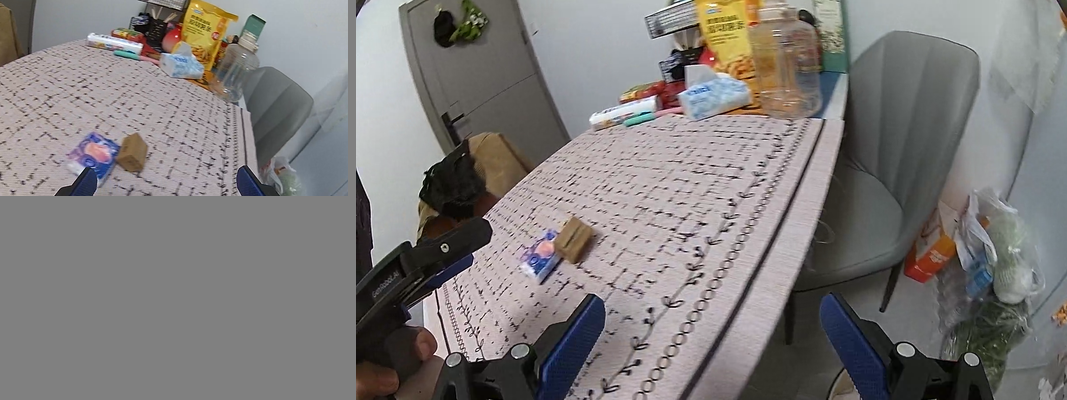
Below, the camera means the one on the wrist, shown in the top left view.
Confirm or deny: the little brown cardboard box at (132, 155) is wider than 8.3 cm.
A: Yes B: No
B
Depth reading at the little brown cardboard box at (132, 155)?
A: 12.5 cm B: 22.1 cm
B
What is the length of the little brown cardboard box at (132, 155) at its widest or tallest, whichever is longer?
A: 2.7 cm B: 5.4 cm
B
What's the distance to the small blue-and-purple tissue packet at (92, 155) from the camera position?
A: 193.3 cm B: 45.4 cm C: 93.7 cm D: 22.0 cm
D
